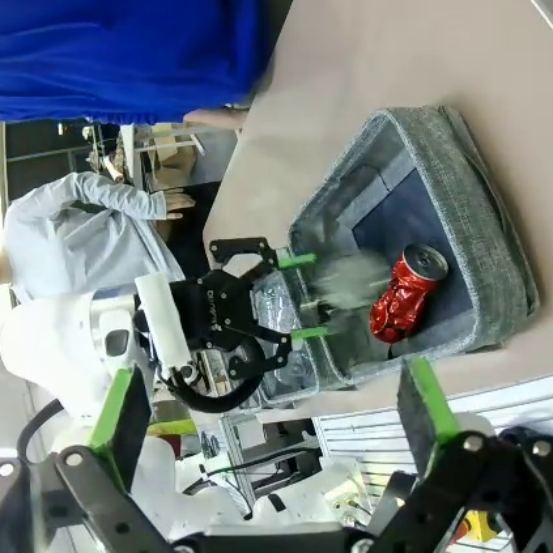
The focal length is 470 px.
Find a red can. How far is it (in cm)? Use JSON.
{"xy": [404, 290], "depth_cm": 47.9}
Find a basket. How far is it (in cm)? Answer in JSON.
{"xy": [483, 205], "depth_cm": 36.5}
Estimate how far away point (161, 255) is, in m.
1.39
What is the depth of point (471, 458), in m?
0.09
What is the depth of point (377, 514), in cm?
74.0
